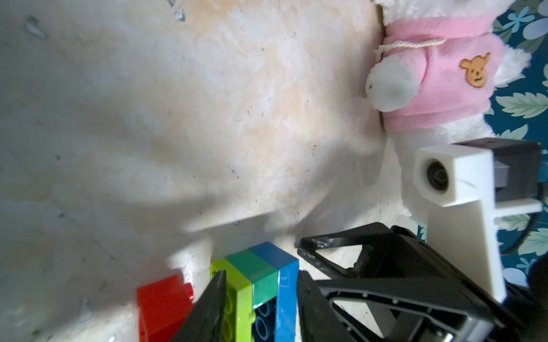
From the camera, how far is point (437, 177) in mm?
109

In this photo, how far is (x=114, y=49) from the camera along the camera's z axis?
81mm

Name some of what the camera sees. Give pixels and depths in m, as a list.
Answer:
- blue brick (286, 293): 0.119 m

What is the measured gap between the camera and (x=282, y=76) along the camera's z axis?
14.1 cm

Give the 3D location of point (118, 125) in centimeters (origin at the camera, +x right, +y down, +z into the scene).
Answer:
(-6.4, -1.9, 8.4)

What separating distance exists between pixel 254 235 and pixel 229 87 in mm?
95

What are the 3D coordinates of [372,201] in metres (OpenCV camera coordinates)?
(0.156, 0.040, 0.276)

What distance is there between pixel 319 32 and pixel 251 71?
0.284 feet

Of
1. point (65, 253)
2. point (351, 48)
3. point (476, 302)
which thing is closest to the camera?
point (65, 253)

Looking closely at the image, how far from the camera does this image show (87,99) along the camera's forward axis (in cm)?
7.7

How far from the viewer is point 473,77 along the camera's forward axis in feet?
0.651

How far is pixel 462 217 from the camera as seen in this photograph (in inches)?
4.58

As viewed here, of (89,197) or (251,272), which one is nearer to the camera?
(89,197)

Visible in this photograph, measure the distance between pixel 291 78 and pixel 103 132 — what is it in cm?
12.2

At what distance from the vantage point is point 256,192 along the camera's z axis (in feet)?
0.447

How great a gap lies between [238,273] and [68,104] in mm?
106

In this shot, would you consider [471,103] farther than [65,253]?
Yes

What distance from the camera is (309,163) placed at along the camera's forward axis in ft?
0.561
